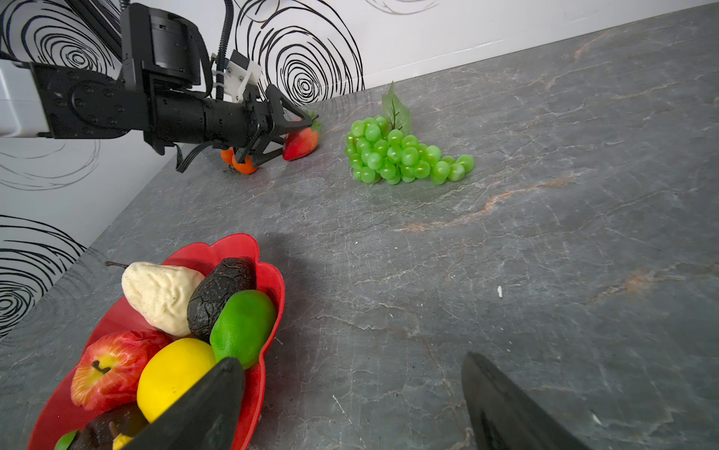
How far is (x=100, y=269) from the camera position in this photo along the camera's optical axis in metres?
0.465

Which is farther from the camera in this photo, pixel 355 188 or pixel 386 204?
pixel 355 188

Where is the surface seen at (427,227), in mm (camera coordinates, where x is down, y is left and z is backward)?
(4, -80, -263)

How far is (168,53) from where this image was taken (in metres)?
0.276

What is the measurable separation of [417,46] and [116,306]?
0.590 metres

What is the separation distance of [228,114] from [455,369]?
1.204 ft

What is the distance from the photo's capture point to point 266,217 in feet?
1.225

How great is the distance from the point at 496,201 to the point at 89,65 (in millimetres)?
904

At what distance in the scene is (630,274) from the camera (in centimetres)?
17.9

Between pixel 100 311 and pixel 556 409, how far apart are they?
56.5 cm

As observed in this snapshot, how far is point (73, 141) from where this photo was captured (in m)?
0.572

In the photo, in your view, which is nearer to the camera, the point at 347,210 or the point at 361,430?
the point at 361,430

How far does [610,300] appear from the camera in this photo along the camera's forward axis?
0.174 metres

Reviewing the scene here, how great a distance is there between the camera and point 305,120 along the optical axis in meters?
0.394

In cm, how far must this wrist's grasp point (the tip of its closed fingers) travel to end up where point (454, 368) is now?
12.8

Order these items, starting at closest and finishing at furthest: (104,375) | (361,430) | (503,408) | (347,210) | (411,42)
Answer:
(503,408)
(361,430)
(104,375)
(347,210)
(411,42)

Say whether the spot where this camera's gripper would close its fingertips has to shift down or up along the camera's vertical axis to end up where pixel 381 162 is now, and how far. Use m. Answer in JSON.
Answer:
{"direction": "up", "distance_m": 0.114}

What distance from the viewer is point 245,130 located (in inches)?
13.85

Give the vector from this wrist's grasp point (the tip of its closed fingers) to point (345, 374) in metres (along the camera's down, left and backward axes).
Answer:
(0.067, 0.004, -0.114)

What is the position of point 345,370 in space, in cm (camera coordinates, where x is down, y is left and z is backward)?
(11.5, 0.5, -21.0)

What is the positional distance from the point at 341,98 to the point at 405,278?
0.411 m

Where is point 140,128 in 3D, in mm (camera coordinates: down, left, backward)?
(-95, 223, -267)

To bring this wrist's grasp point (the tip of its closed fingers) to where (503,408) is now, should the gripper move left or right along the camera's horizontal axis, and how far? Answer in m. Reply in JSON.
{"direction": "right", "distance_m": 0.043}

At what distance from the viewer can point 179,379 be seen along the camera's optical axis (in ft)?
0.622

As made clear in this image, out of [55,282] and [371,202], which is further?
[55,282]

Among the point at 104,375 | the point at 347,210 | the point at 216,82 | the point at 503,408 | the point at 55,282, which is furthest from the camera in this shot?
the point at 55,282

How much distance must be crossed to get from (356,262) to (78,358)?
1.329ft
